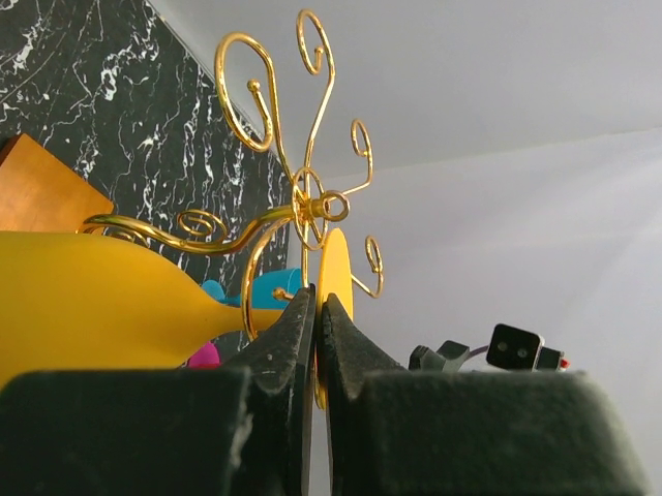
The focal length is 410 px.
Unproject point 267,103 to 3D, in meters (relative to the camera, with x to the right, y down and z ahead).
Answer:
(-0.115, -0.301, 0.828)

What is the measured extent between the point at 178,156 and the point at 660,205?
86.4 centimetres

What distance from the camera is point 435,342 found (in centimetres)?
80.0

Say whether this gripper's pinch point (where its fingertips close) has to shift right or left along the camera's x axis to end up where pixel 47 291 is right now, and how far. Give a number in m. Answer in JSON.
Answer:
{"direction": "left", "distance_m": 0.100}

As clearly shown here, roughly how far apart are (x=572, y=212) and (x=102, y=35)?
85.5 centimetres

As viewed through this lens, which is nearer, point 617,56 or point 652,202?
point 617,56

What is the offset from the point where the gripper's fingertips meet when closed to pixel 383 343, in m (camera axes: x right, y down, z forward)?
(0.126, 0.174, 0.694)

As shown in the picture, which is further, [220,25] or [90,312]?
[220,25]

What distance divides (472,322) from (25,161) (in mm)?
739

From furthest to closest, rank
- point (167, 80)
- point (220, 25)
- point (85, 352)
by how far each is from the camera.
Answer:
point (220, 25) > point (167, 80) > point (85, 352)

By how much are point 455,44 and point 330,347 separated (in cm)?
74.9

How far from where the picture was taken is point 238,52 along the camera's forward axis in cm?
72.5

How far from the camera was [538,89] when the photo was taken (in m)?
0.76

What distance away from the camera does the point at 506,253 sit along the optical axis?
0.82m

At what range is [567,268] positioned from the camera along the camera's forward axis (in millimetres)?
759

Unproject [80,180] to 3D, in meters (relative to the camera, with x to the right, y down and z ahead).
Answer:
(-0.268, -0.078, 0.443)

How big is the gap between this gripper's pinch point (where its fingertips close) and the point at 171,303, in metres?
0.06

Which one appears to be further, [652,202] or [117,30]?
[652,202]

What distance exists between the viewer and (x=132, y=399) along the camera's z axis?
0.107ft

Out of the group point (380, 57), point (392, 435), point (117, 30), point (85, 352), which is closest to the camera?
point (392, 435)

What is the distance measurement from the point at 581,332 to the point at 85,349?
30.95 inches

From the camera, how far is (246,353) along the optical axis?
9.0 cm

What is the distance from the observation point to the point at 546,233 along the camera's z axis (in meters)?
0.80

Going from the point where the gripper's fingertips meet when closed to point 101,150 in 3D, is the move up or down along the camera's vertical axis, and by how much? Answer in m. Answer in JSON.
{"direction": "up", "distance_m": 0.144}

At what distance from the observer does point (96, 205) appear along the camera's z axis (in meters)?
0.46

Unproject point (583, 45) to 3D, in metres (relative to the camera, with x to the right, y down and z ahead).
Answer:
(0.438, -0.345, 0.673)

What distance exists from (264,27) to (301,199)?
54.5 centimetres
